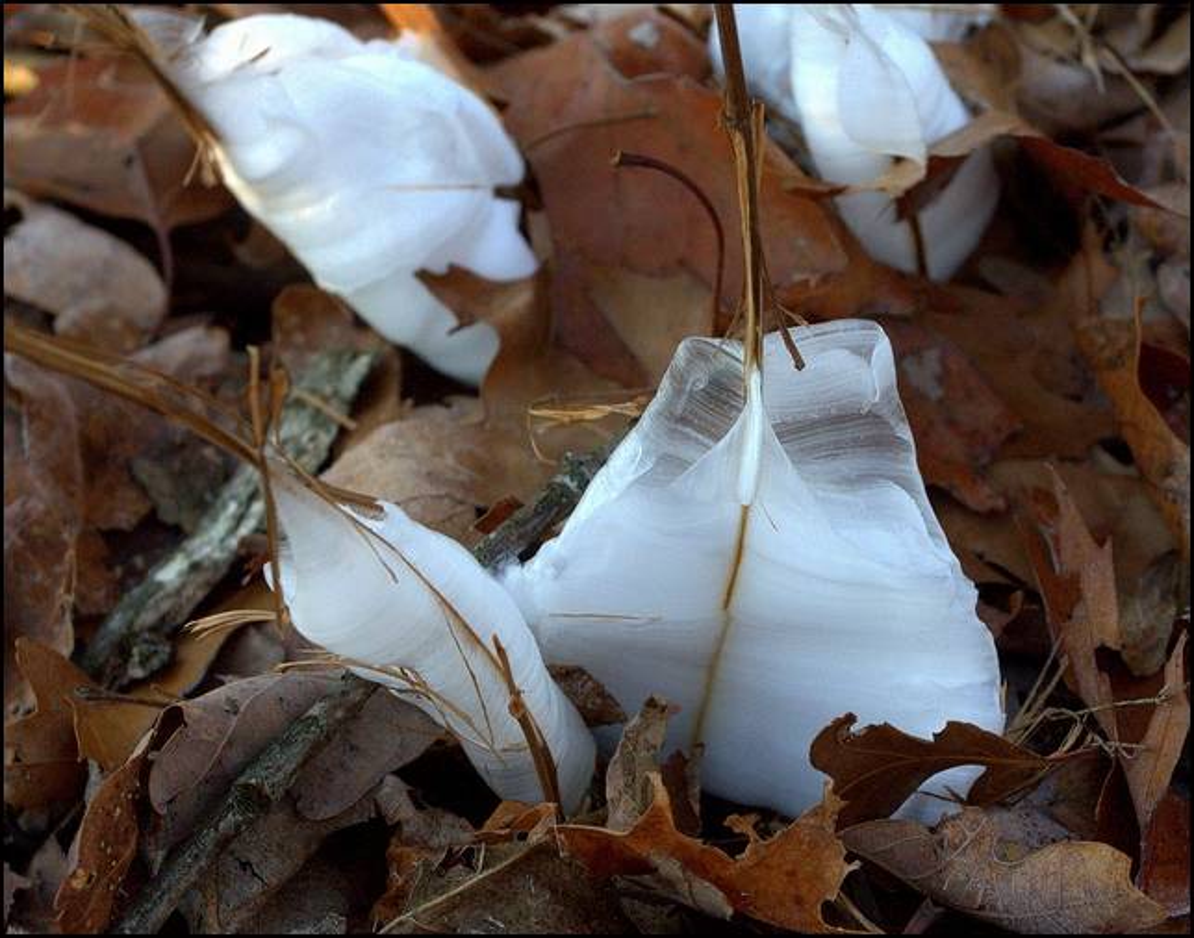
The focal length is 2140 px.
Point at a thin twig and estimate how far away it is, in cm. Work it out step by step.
Pixel: (332, 718)
Endpoints: (117, 933), (607, 447)
Apparent size = √((607 - 117)² + (933 - 447)²) = 690 px
True size ≈ 13.2 cm
Depth = focal length · true size / apparent size = 2140 · 13.2 / 690 = 40.9 cm
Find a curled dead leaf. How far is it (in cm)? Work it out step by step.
Pixel: (1013, 872)
Endpoints: (842, 835), (1161, 909)
Apparent size = √((1161 - 842)² + (909 - 835)²) = 327 px
True size ≈ 6.1 cm
Depth = focal length · true size / apparent size = 2140 · 6.1 / 327 = 39.9 cm
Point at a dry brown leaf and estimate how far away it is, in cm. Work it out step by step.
Pixel: (636, 199)
Endpoints: (555, 43), (729, 306)
Apparent size = √((729 - 555)² + (306 - 43)²) = 315 px
True size ≈ 7.5 cm
Depth = focal length · true size / apparent size = 2140 · 7.5 / 315 = 51.0 cm
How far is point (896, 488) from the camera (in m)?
0.387
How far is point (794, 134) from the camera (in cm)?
51.0
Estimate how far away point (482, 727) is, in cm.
39.6
